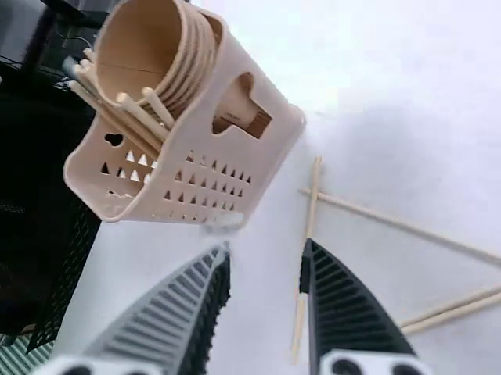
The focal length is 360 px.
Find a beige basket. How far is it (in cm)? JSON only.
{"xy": [236, 180], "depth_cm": 29.6}
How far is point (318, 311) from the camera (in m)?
0.093
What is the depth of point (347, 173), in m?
0.301
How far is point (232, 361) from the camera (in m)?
0.331
